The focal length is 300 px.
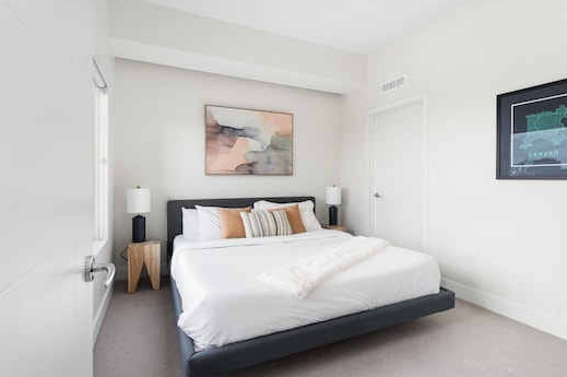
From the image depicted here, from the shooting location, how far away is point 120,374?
179 cm

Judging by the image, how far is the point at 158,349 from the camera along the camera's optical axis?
207 cm

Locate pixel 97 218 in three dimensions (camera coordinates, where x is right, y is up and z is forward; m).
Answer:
(-1.68, -0.26, 2.72)

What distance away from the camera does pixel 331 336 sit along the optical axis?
1884mm

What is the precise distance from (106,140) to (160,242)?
47.6 inches

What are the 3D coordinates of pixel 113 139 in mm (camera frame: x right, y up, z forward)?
(-1838, 533, 3226)

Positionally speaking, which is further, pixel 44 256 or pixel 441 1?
pixel 441 1

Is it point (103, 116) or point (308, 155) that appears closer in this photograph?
point (103, 116)

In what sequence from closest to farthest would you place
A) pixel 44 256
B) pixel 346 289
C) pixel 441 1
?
pixel 44 256
pixel 346 289
pixel 441 1

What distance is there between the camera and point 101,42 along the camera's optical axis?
2.40 meters

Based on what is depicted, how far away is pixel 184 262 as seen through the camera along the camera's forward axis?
2349 millimetres

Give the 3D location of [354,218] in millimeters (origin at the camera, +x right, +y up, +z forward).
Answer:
(1030, -424, 4411)

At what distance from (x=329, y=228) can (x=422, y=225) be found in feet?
3.76

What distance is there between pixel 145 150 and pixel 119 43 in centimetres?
116

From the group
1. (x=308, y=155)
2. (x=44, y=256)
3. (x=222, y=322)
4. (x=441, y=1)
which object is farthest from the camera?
(x=308, y=155)

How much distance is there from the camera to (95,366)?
6.08ft

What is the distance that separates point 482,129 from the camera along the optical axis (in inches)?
110

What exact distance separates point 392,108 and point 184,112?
2586 mm

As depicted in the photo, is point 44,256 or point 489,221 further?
point 489,221

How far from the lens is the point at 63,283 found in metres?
0.65

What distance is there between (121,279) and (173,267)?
1.17 m

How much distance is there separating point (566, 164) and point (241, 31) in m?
3.19

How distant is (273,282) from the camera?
1.85 meters
